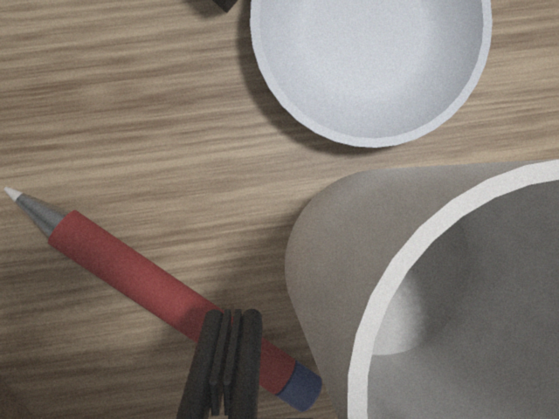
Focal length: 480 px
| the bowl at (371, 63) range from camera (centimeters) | 17 |
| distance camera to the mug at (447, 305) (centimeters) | 18 |
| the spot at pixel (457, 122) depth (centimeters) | 18 |
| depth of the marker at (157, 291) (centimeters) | 16 |
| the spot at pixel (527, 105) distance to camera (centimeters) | 18 |
